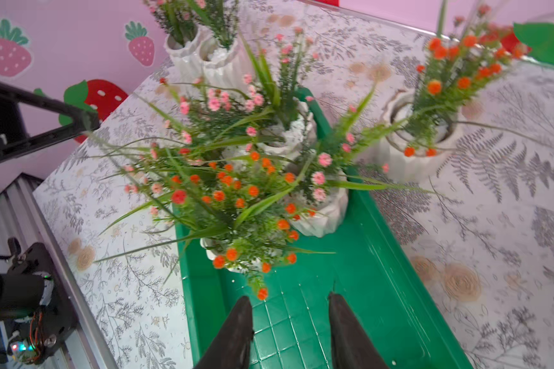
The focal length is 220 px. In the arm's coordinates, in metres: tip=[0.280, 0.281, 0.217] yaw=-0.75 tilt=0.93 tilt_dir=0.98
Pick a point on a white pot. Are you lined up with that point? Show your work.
White pot: at (414, 168)
Going straight down, the gripper lands at: (321, 304)
Gap right in the picture ≈ 0.125 m
Gap up in the picture ≈ 0.143 m
Picture right, in the arm's axes = (cos(yaw), sin(yaw)) = (cos(-0.75), sin(-0.75)) = (0.732, -0.682)
Picture up, in the arm's axes = (-sin(yaw), cos(yaw)) = (0.682, 0.732)
Move = gap right * picture right + gap up * picture up = 0.125 * (0.732, -0.682) + 0.143 * (0.682, 0.732) = (0.189, 0.019) m
Goal = tip + move = (0.280, 0.281) + (0.189, 0.019) = (0.469, 0.300) m
Distance to move = sqrt(0.189^2 + 0.019^2) = 0.190 m
Lined up (within 0.02 m)? 0.190 >= 0.02, so no
